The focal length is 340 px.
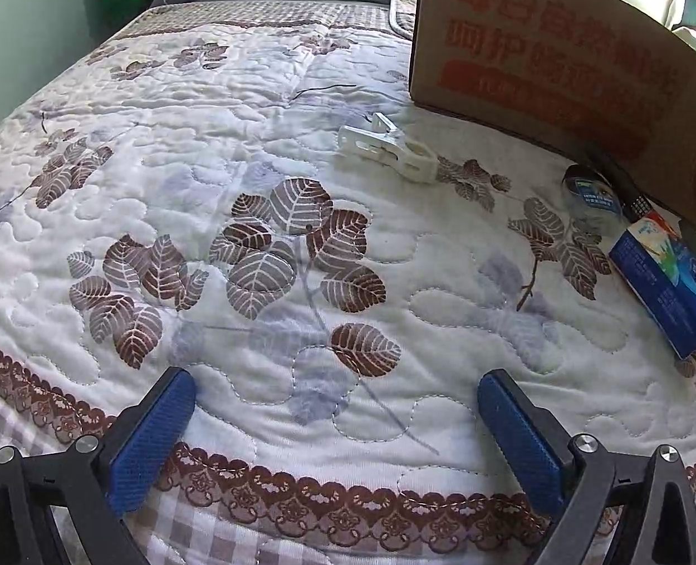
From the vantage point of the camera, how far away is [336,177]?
16.3 centimetres

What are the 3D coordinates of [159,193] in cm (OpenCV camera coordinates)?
(-9.5, -4.5, 15.1)

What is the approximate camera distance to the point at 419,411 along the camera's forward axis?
103 millimetres

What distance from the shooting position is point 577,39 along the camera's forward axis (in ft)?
0.433

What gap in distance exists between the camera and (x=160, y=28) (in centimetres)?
34.5

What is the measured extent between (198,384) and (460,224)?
127 mm

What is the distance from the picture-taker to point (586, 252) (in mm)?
147

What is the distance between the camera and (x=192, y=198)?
14.9 cm

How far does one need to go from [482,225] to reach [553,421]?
10.0 cm

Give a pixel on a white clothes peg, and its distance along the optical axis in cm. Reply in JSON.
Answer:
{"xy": [388, 155], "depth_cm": 16.3}

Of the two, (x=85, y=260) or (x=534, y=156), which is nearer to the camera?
(x=85, y=260)

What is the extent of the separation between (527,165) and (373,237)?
123mm

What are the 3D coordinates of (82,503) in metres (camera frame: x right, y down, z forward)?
(-0.051, 0.044, 0.041)

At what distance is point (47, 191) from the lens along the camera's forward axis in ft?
0.489

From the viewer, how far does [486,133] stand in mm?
201

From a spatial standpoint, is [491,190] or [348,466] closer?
[348,466]

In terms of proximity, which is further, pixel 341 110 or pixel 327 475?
pixel 341 110

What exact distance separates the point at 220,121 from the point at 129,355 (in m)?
0.156
